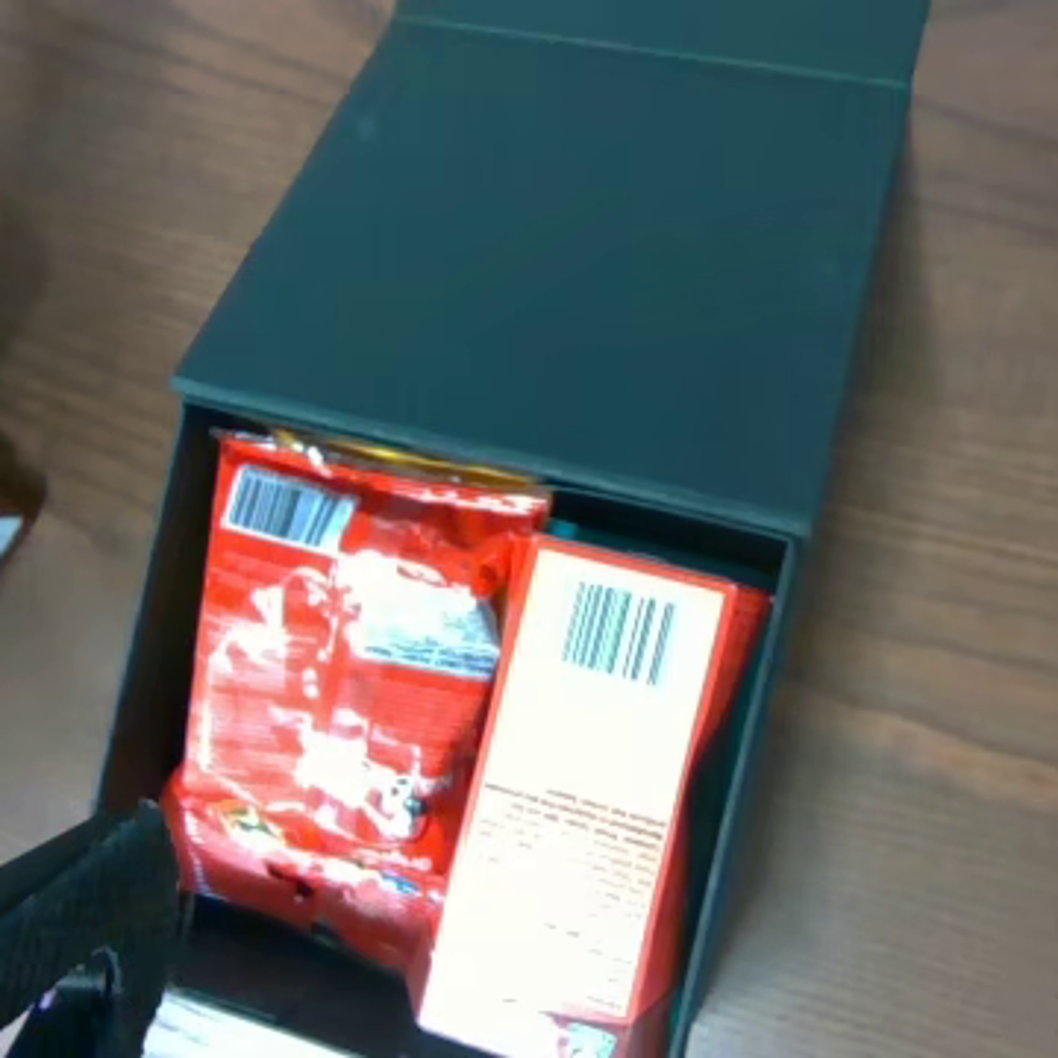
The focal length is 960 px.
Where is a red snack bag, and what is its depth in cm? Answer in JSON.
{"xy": [354, 692], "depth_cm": 30.1}
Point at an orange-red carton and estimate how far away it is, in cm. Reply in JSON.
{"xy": [589, 794], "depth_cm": 25.5}
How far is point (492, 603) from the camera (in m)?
0.295
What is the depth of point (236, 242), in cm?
38.4
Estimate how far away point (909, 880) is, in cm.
32.8
